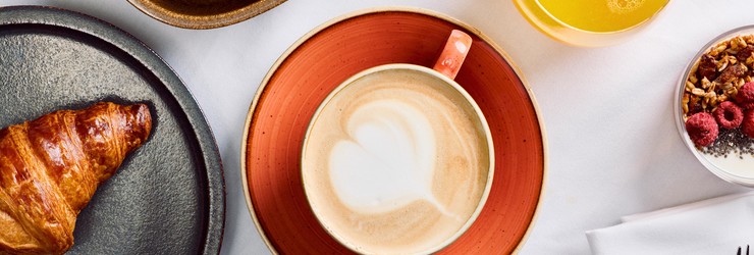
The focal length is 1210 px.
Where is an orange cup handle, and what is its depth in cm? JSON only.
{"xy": [453, 54], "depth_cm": 60.1}
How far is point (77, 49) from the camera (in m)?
0.648
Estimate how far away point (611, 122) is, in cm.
67.9
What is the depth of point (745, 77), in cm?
67.0
